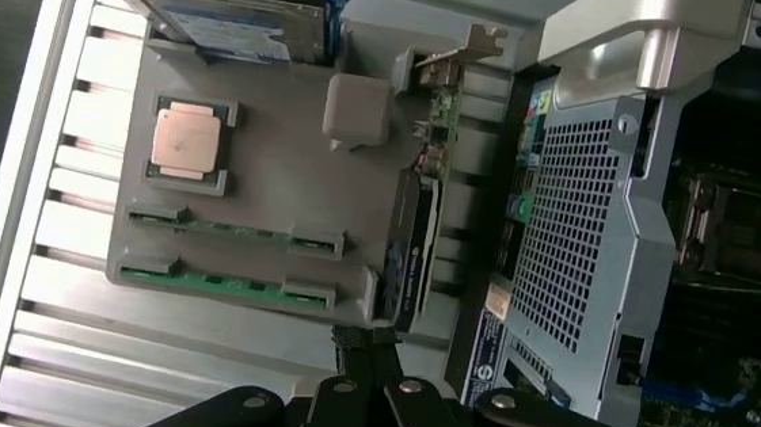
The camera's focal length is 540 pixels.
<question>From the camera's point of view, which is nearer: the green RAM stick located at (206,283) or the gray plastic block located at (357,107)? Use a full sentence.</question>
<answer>For the green RAM stick located at (206,283) versus the gray plastic block located at (357,107), closer to the camera is the gray plastic block.</answer>
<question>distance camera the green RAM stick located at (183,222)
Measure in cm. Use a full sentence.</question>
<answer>From the look of it, the green RAM stick located at (183,222) is 35.0cm from the camera.</answer>
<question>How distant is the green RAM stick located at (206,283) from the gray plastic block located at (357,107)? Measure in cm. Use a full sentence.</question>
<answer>The real-world distance between the gray plastic block located at (357,107) and the green RAM stick located at (206,283) is approximately 18.2cm.</answer>
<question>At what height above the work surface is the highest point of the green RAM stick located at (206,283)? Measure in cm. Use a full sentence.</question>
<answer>Measured up from the work surface, the highest point of the green RAM stick located at (206,283) is at 3.3cm.</answer>
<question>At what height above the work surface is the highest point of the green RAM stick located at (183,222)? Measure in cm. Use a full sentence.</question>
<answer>Measured up from the work surface, the highest point of the green RAM stick located at (183,222) is at 3.3cm.</answer>
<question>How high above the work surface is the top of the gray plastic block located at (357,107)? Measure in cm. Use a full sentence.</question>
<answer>Measured up from the work surface, the highest point of the gray plastic block located at (357,107) is at 14.9cm.</answer>
